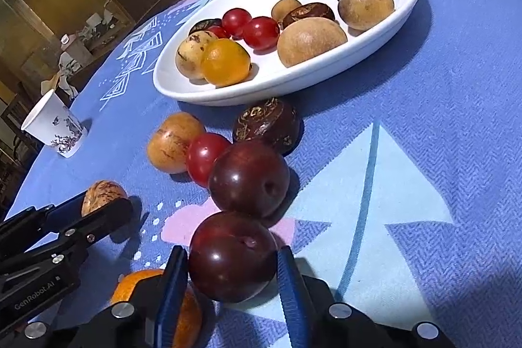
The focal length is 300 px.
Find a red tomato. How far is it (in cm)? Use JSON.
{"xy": [207, 146], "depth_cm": 17.0}
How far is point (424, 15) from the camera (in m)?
0.173
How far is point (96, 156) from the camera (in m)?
0.325
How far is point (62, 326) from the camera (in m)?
0.194
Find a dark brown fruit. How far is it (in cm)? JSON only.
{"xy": [273, 122], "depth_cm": 16.1}
